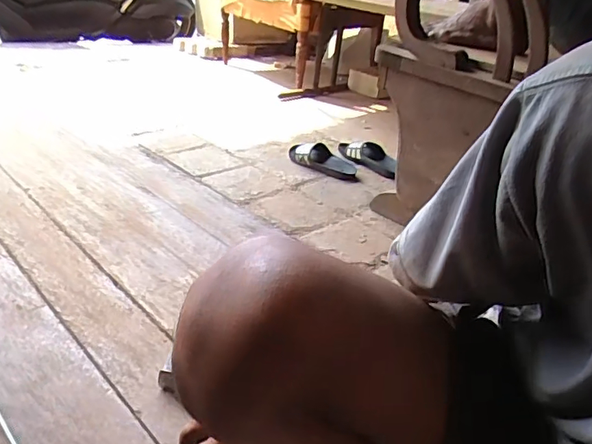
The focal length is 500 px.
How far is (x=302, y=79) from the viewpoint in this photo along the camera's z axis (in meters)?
2.485

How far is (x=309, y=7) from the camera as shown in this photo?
2.291 m

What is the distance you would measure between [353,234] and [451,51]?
0.487 m

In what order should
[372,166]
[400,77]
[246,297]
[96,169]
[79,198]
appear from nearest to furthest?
1. [246,297]
2. [400,77]
3. [79,198]
4. [96,169]
5. [372,166]

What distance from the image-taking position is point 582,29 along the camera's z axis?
92.3cm

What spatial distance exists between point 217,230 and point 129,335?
0.401 metres

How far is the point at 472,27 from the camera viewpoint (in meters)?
1.093

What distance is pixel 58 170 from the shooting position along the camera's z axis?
56.65 inches

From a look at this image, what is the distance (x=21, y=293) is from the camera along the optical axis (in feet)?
3.044

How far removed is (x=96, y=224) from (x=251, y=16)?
71.43 inches

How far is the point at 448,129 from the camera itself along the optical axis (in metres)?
1.070

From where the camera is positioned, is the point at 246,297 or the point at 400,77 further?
the point at 400,77

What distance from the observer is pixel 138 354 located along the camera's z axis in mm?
821

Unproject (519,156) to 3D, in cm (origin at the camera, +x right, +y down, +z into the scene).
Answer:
(12.5, -3.7, 28.0)

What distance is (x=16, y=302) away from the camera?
35.57 inches

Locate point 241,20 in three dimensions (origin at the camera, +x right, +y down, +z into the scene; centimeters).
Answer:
(-30.0, -110.7, 275.1)

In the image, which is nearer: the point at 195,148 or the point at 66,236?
the point at 66,236

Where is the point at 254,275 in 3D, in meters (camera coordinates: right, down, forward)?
(-0.022, 0.029, 0.266)

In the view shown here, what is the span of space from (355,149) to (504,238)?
4.551 ft

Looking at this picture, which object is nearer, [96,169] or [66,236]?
[66,236]

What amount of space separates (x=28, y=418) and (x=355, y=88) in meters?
2.216

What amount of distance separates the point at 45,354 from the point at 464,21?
104.5 centimetres

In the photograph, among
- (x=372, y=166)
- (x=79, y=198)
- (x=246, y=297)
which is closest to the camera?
(x=246, y=297)
